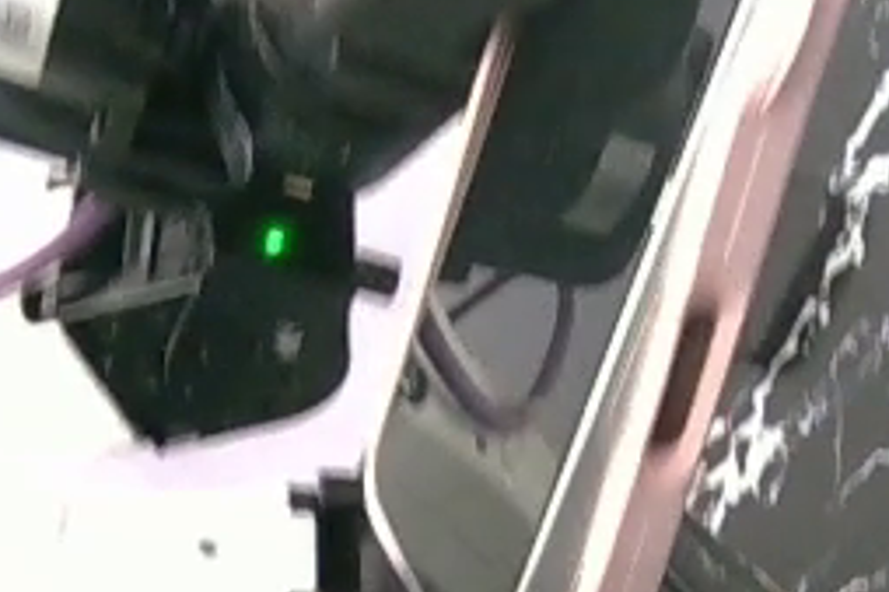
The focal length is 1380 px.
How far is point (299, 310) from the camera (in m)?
0.326
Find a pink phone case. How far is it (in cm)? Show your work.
Position in the image: (799, 8)
Edge pixels: (687, 146), (786, 181)
Size in pixels = sqrt((786 - 687)^2 + (181 - 146)^2) = 105 px
Physical size: about 1.1 cm
Depth = focal length * physical size / size in pixels = 1380 * 1.1 / 105 = 14.5 cm
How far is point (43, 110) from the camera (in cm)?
29.6
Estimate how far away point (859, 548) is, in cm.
46.9
